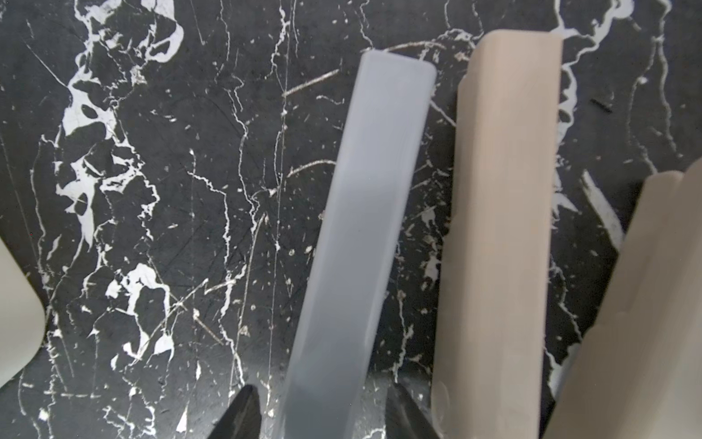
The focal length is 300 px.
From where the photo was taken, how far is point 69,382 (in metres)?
0.126

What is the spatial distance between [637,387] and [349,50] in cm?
16.3

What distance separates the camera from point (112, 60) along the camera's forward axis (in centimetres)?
14.2

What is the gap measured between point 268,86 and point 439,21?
0.282ft

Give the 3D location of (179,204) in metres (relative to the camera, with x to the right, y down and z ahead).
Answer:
(-0.081, -0.006, 0.136)

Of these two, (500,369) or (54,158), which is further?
(54,158)

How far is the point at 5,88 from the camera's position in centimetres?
13.9

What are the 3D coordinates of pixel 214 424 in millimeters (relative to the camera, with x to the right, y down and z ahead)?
(-61, 84, 127)

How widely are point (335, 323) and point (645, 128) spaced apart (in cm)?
15.9

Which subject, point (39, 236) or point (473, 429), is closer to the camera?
point (473, 429)

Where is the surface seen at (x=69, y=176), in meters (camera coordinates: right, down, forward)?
(-0.136, -0.019, 0.136)

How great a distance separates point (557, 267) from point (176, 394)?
17.6 centimetres

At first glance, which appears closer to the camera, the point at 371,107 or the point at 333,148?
the point at 371,107

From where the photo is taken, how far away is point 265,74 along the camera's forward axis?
143 millimetres

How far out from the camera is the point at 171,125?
0.458 ft

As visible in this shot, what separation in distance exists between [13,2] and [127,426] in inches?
8.11

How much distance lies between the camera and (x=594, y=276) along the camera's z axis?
0.455ft

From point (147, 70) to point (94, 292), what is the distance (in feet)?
0.336

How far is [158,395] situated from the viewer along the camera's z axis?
0.127 metres

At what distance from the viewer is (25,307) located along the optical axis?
0.121 m

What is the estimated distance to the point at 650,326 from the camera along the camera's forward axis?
0.361ft
